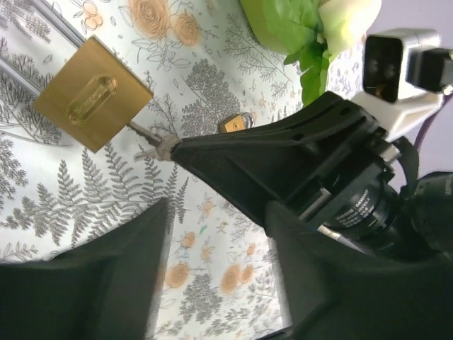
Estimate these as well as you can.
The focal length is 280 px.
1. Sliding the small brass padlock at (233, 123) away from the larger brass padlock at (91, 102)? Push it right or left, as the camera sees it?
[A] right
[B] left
A
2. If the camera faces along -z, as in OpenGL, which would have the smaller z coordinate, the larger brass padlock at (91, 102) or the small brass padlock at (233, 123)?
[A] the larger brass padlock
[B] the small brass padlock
B
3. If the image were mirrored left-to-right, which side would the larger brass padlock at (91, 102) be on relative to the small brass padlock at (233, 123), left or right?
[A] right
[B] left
A
